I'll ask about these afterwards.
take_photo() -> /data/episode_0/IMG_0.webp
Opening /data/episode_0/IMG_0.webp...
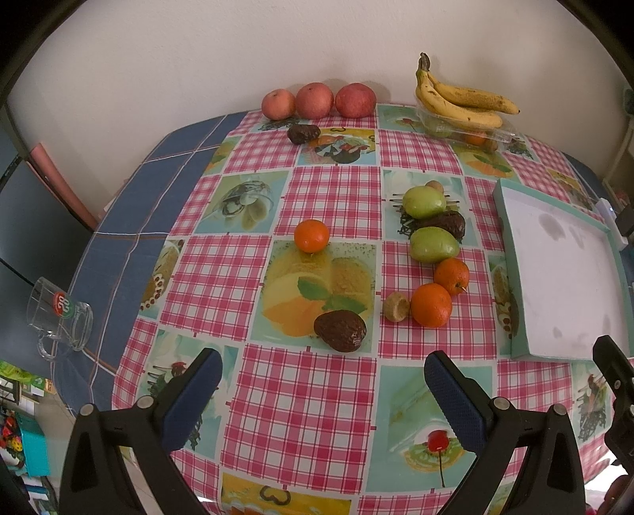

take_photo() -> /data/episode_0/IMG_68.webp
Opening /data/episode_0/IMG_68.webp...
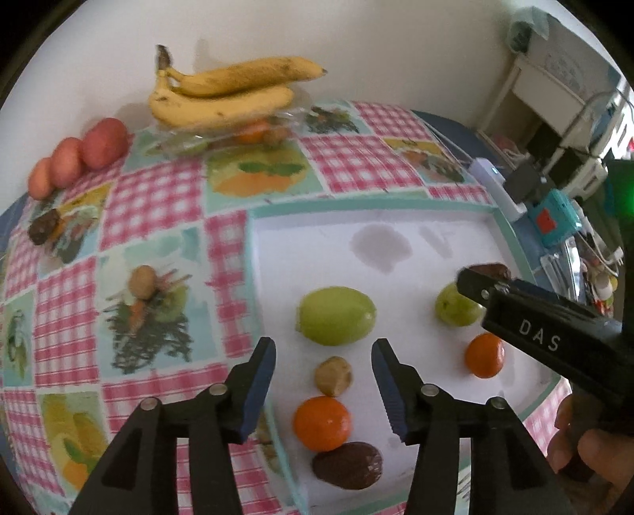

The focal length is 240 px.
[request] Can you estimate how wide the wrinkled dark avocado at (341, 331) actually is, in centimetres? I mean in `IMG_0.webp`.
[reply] 4.1
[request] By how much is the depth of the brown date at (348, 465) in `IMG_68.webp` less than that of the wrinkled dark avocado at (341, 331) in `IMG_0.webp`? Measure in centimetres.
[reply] 7.6
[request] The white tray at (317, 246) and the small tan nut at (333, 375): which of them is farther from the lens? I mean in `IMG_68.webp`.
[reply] white tray
